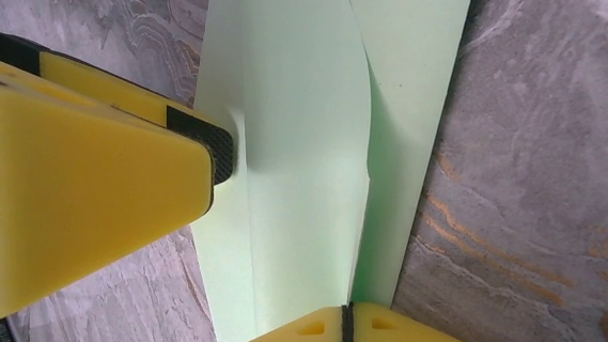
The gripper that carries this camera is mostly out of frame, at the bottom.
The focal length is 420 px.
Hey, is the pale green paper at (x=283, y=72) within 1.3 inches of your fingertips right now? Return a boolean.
false

